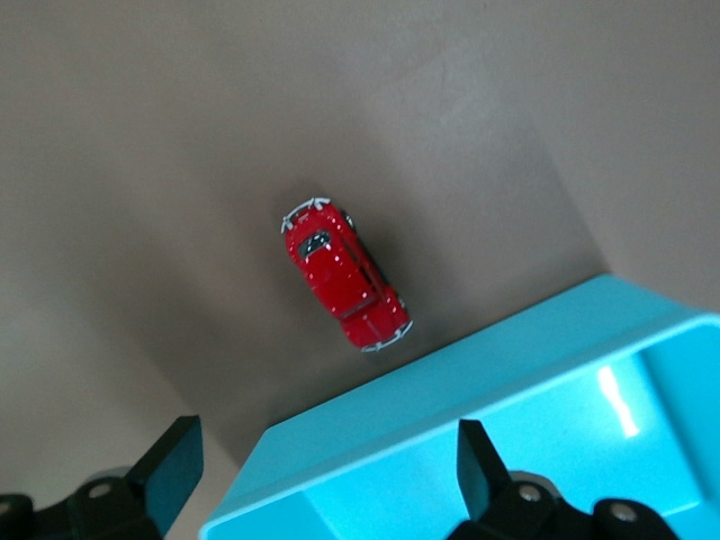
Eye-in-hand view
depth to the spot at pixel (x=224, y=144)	29.4 centimetres.
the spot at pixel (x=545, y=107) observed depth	27.4 centimetres.
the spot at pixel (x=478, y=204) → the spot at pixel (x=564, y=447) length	21.0 centimetres.
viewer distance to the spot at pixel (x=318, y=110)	28.4 centimetres.
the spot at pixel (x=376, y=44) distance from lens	27.0 centimetres.
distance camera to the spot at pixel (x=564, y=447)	34.5 centimetres.
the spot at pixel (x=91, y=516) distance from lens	9.7 centimetres.
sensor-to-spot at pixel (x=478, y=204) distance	29.5 centimetres.
